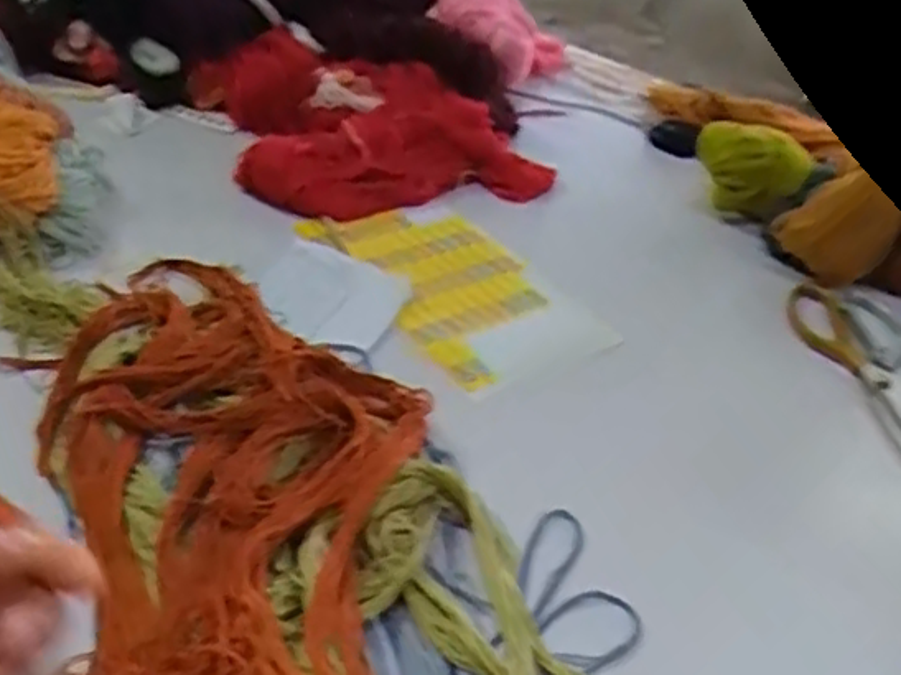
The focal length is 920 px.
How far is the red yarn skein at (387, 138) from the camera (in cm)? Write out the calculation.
Endpoints: (188, 92), (553, 184)
Real size ≈ 39.1 cm
Size in pixels = √((553 - 188)² + (184 - 92)²) = 376 px
Depth = focal length · real size / size in pixels = 920 · 39.1 / 376 = 95.7 cm
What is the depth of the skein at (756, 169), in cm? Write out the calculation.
Endpoints: (698, 159), (815, 160)
Real size ≈ 11.5 cm
Size in pixels = √((815 - 698)² + (160 - 159)²) = 117 px
Depth = focal length · real size / size in pixels = 920 · 11.5 / 117 = 90.4 cm
